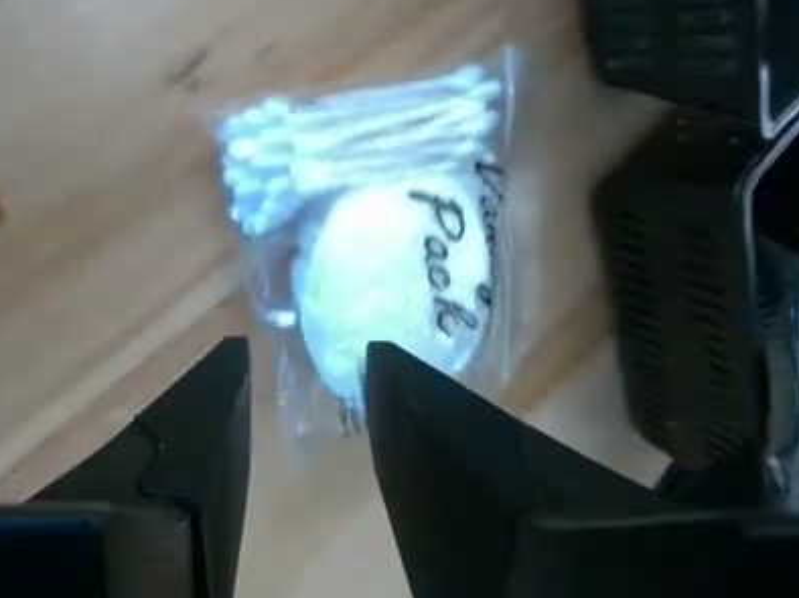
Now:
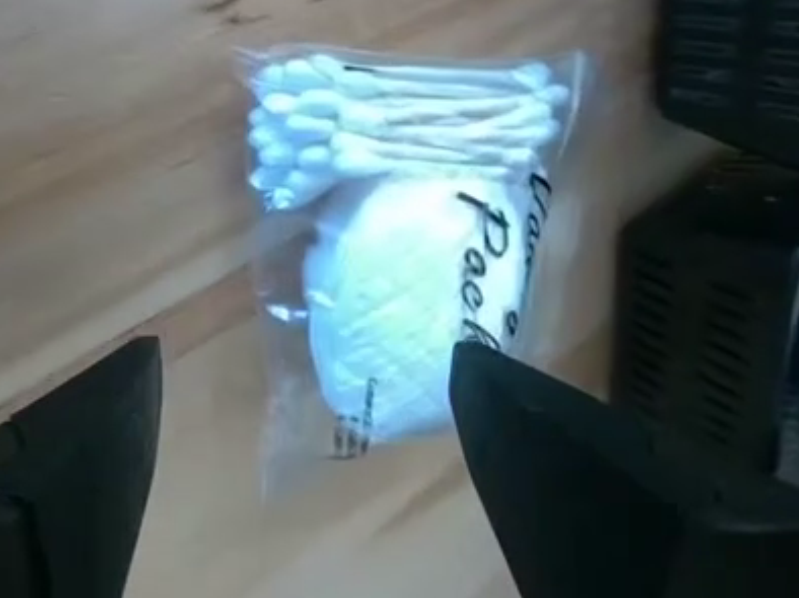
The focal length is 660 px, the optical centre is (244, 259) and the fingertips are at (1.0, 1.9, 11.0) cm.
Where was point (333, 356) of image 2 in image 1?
[325, 348]
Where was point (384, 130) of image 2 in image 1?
[338, 151]
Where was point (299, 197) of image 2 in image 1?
[271, 221]
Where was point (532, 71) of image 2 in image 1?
[465, 73]
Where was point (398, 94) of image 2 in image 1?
[345, 118]
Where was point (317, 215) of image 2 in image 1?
[296, 231]
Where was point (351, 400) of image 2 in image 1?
[347, 383]
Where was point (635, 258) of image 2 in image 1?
[614, 215]
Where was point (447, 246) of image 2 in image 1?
[407, 238]
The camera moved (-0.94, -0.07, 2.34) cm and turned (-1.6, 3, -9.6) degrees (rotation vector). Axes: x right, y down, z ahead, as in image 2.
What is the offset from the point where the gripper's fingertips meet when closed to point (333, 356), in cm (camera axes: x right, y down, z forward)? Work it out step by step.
Match in image 1: (325, 348)
Lens distortion: small
Without the rotation = (325, 348) rotated by (1.6, -3, 9.6) degrees = (276, 338)
Disparity in x = 276 - 333 = -57 px
Pixels from centre = 276 - 244 = 32 px
Depth = (focal length · move right - pixels from centre · move ahead) / disparity = (660 · (-0.94) - 32 · 2.34) / (-57) = (-620.4 - 74.88) / (-57) = -695.28 / (-57) = 12.2 cm
Right of the camera = (x - centre x) · depth / focal length = (333 - 244) · 12.2 / 660 = 1.6 cm
Down from the camera = (y - centre y) · depth / focal length = (356 - 259) · 12.2 / 660 = 1.8 cm
From the fingertips = (right, down, depth) - fingertips = (1.6, 1.8, 12.2) - (1.0, 1.9, 11.0) = (0.6, -0.1, 1.2) cm
Between the fingers? maybe
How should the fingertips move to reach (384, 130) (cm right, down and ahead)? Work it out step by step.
Match in image 1: (338, 151)
Lens distortion: small
Without the rotation = (338, 151) rotated by (1.6, -3, 9.6) degrees = (322, 147)
Disparity in x = 322 - 384 = -62 px
Pixels from centre = 322 - 244 = 78 px
Depth = (focal length · move right - pixels from centre · move ahead) / disparity = (660 · (-0.94) - 78 · 2.34) / (-62) = (-620.4 - 182.52) / (-62) = -802.92 / (-62) = 13.0 cm
Right of the camera = (x - centre x) · depth / focal length = (384 - 244) · 13.0 / 660 = 2.8 cm
Down from the camera = (y - centre y) · depth / focal length = (130 - 259) · 13.0 / 660 = -2.5 cm
From the fingertips = (right, down, depth) - fingertips = (2.8, -2.5, 13.0) - (1.0, 1.9, 11.0) = (1.8, -4.4, 2.0) cm
Between the fingers? no
